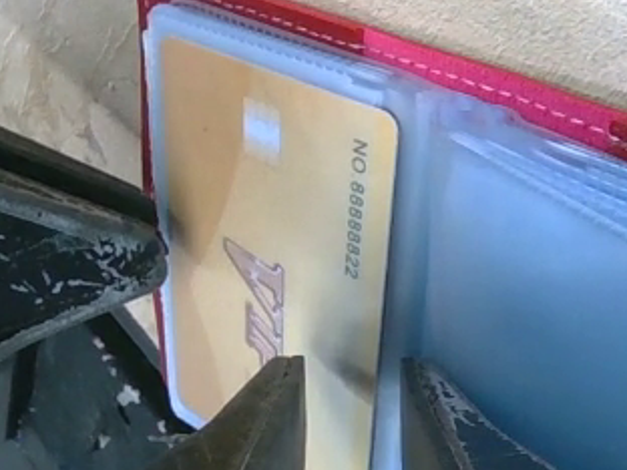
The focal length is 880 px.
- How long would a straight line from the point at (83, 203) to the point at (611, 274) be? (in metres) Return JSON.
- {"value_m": 0.092}
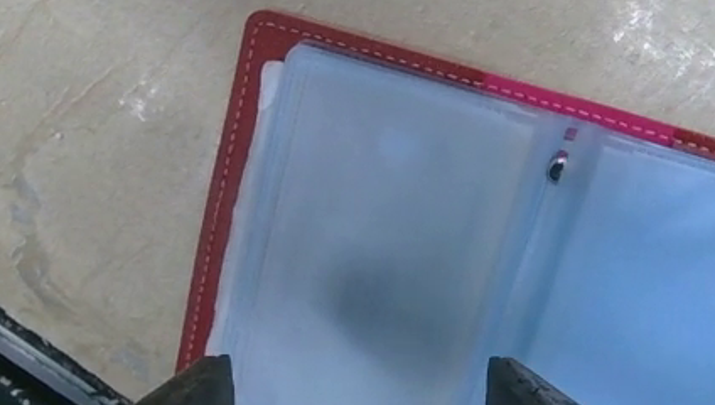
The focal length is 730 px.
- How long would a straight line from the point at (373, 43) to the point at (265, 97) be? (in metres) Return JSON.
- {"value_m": 0.028}
